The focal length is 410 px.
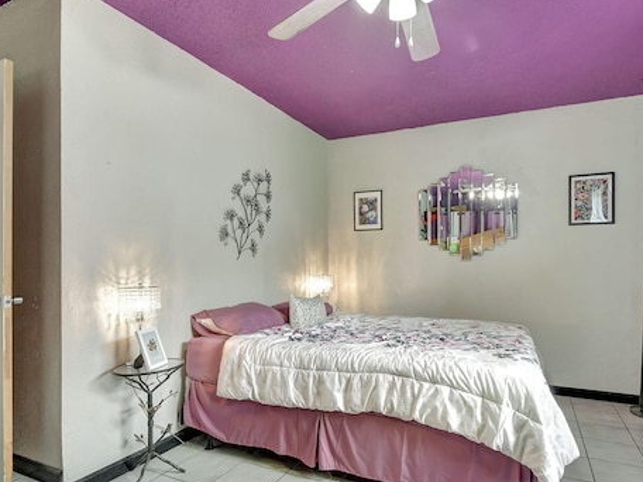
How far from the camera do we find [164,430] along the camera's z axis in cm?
257

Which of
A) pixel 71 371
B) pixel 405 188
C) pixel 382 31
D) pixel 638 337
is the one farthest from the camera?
pixel 405 188

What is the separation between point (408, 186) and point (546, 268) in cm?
161

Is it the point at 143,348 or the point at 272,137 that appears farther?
the point at 272,137

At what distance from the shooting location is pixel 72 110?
7.36 feet

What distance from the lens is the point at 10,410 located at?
78.1 inches

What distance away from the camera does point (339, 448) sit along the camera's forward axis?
2.26 m

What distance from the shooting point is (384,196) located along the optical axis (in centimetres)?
455

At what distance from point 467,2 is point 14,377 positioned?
3.24m

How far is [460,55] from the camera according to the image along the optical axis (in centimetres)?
285

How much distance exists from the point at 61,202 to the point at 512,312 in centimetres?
373

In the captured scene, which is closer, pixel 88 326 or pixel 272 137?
pixel 88 326

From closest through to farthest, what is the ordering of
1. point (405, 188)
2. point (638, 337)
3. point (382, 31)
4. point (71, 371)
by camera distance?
point (71, 371) < point (382, 31) < point (638, 337) < point (405, 188)

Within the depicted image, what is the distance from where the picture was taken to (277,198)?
3.92 metres

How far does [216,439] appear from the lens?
8.87 ft

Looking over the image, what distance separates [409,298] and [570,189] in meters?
1.86

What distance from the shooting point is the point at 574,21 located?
7.91 feet

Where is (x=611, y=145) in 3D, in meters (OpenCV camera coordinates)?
(2.60, -0.85, 3.56)

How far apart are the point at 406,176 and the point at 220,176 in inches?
83.2

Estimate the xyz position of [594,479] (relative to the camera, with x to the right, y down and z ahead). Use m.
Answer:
(1.55, 1.36, 2.19)

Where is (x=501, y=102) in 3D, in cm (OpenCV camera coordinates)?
(164, -126, 368)

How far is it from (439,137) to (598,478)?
10.6ft
